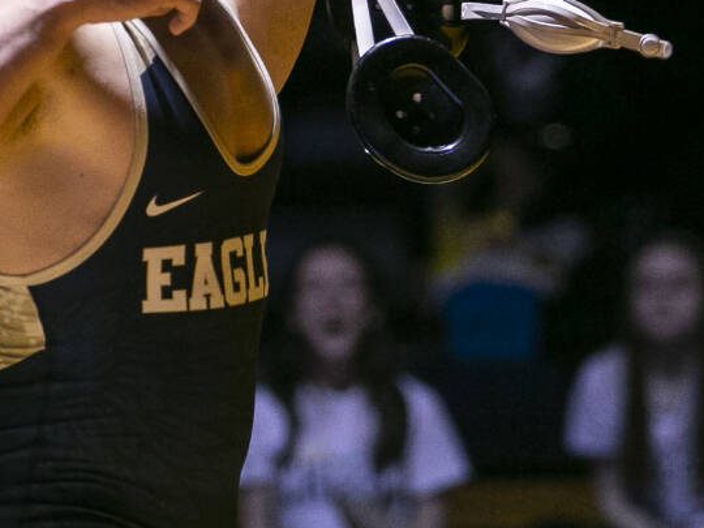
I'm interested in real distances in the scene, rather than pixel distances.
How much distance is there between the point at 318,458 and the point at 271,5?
5927 mm

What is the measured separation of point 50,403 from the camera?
4.62 metres

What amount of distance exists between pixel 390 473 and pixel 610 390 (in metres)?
0.74

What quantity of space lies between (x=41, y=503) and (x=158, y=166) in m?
0.37

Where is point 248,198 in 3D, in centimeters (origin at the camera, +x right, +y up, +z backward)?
(-11, 7, -479)

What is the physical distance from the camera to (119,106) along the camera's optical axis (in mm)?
4582

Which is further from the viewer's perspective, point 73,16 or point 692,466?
point 692,466

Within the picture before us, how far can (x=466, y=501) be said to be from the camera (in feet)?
41.5

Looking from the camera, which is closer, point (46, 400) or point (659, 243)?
point (46, 400)

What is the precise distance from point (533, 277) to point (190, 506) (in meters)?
8.25

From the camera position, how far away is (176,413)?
4666 mm

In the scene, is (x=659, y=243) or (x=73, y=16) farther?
(x=659, y=243)

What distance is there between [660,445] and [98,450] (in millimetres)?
7186

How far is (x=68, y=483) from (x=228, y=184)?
0.38 meters

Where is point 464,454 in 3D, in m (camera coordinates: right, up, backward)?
(0.30, -0.51, -12.06)

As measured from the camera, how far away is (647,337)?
1168 cm

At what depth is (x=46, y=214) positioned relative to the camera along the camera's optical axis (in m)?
4.57

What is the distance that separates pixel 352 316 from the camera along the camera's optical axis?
1133 centimetres

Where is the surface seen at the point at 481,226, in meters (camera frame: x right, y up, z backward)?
(0.38, 0.11, -13.13)

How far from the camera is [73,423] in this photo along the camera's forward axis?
181 inches

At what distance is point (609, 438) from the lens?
460 inches
